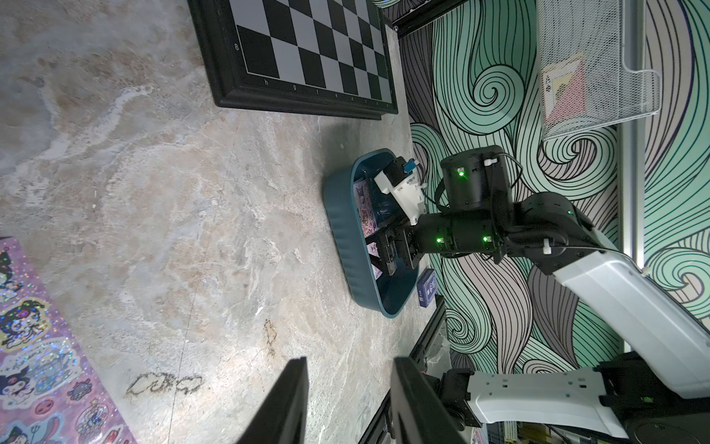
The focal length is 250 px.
### How far off is the point at column 313, row 194 from whoever took this picture, in meters?
0.363

### What's the distance to the point at column 645, row 17 from the camera position, in meters?
0.419

### How far does the camera sit from the point at column 299, row 178, in meters?
0.343

### I'd like the distance from the camera to the point at column 374, row 335. Answer in meters.
0.468

### Depth of the point at column 70, row 287 from the viewer, in meters?
0.172

